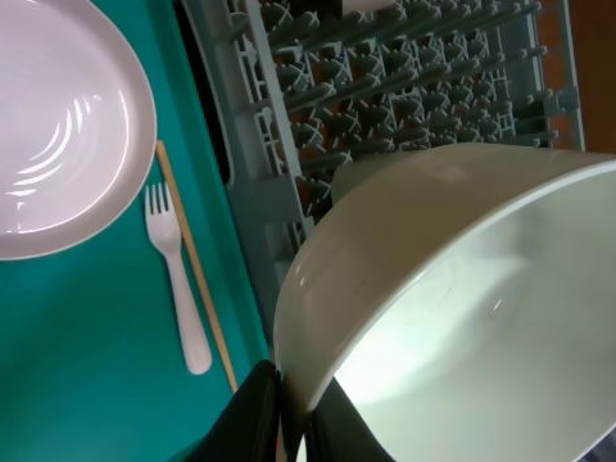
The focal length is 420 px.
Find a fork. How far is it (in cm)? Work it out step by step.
Pixel: (161, 213)
Opposite edges: (152, 184), (199, 374)
Size in pixels = √((199 - 152)² + (374 - 184)²) = 196 px
True size ≈ 15.9 cm
Depth = focal length · true size / size in pixels = 420 · 15.9 / 196 = 34.1 cm
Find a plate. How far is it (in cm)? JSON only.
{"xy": [18, 130], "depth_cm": 27.2}
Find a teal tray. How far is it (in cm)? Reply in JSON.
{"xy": [36, 374], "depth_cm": 28.3}
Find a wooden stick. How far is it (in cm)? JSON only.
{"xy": [161, 146], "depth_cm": 32.4}
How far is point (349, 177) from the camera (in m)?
0.372
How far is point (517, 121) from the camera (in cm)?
60.0
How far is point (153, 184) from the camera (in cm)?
32.4
